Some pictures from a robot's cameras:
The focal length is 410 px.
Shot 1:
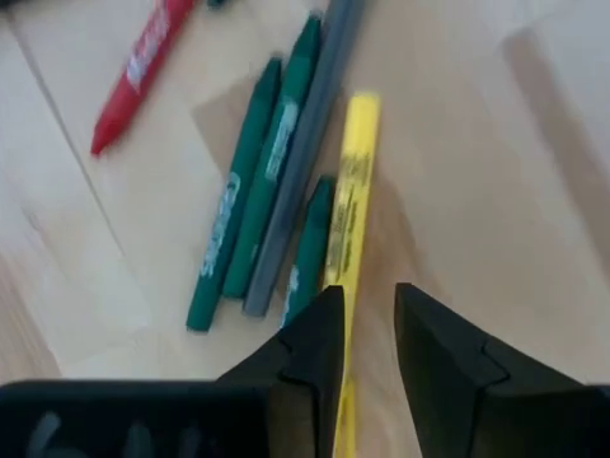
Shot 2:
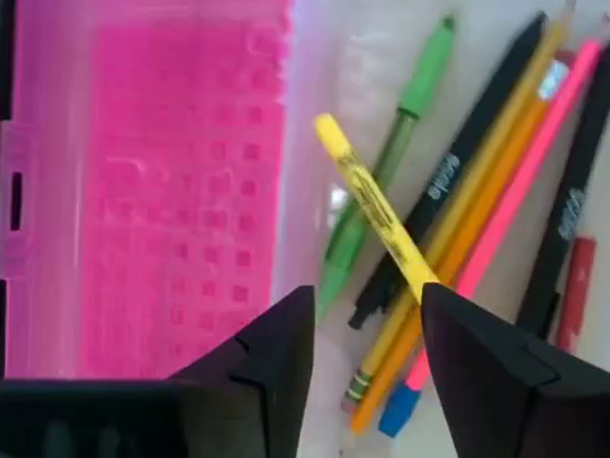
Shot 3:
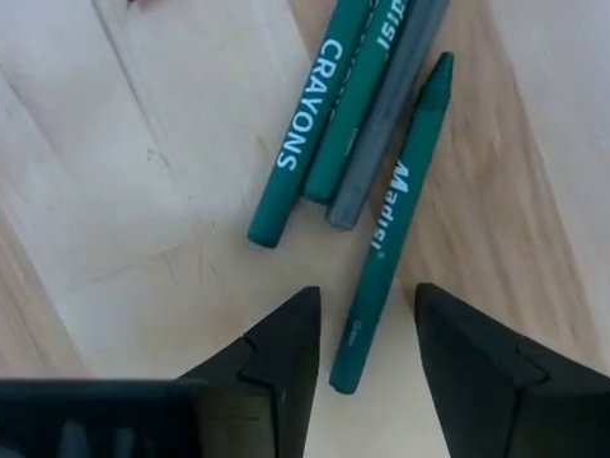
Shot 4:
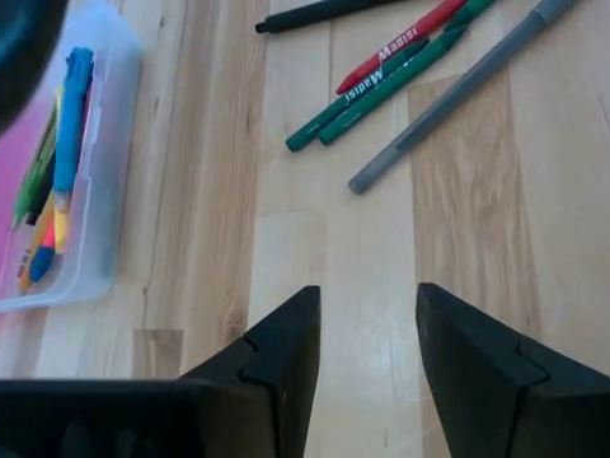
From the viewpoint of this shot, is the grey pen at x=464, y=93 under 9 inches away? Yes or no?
yes
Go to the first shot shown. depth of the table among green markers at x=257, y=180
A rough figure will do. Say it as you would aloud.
five inches
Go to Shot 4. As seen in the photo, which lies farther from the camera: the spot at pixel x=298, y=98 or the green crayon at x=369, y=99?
the spot at pixel x=298, y=98
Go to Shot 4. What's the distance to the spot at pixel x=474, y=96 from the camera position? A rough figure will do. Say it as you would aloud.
seven inches
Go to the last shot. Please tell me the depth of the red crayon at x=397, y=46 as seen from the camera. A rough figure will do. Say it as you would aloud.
eight inches
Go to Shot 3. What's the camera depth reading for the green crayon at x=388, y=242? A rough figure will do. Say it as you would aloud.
four inches
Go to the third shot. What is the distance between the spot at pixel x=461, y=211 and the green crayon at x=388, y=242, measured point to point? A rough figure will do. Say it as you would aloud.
one inch
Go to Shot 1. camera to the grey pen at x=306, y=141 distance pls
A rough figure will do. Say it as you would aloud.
five inches
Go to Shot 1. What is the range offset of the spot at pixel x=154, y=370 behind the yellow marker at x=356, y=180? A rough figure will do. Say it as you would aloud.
one inch
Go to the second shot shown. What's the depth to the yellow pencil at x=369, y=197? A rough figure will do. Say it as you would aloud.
six inches
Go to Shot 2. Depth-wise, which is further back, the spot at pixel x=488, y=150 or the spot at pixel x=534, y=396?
the spot at pixel x=488, y=150
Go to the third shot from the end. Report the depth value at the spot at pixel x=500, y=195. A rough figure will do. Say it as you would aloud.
six inches
